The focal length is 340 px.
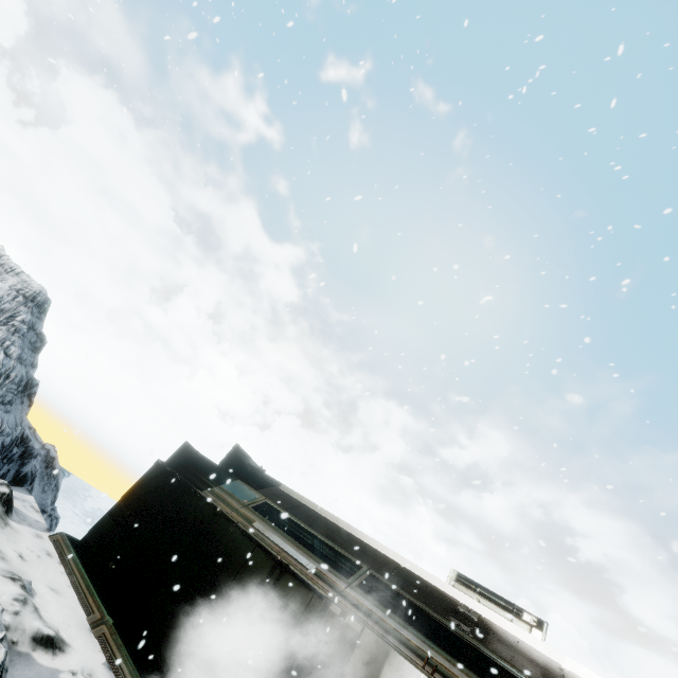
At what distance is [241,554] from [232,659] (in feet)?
5.73

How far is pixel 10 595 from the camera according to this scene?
18.5ft

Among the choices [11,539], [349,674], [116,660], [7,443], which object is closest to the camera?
[349,674]

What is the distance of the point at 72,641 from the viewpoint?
19.4 ft

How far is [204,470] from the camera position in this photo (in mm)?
10852

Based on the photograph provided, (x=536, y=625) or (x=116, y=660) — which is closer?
(x=116, y=660)

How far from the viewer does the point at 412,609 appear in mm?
10102

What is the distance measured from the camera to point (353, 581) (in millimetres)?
7055

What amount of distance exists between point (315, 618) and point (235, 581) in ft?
6.52

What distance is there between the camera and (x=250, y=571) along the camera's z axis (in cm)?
718

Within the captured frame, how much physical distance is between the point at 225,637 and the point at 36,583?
3.94 metres

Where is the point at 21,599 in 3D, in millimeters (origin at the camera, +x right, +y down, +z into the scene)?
(-5316, 4357, 5680)

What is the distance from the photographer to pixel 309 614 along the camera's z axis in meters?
6.21

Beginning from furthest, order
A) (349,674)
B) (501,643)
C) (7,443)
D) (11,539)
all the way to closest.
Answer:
1. (7,443)
2. (11,539)
3. (501,643)
4. (349,674)

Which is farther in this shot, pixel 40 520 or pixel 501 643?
pixel 40 520

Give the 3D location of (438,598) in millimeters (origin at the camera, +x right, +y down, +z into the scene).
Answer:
(2291, 5990, 7840)

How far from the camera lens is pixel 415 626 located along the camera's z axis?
1073 cm

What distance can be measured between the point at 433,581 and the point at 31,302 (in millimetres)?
15461

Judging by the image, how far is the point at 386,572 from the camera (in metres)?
8.36

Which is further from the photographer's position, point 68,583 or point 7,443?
point 7,443

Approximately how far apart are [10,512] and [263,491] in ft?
20.8

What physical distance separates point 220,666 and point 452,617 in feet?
15.6

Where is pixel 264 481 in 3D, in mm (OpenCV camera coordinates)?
(-2690, 5132, 12211)
